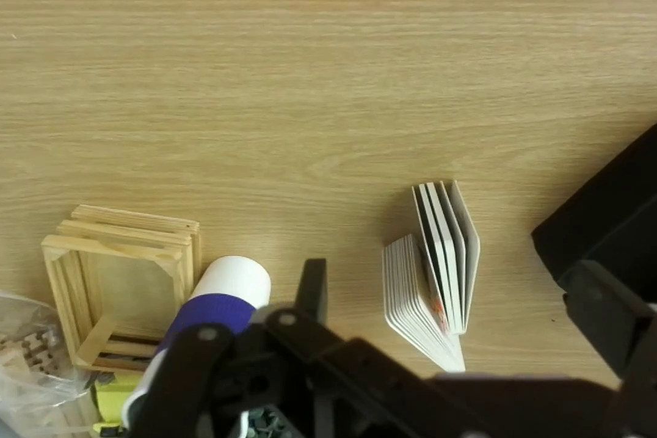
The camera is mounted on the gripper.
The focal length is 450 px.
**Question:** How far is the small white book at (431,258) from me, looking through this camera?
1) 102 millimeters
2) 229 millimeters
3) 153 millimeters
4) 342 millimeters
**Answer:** 4)

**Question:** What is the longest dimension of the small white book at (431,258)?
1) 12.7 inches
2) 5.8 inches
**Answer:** 2)

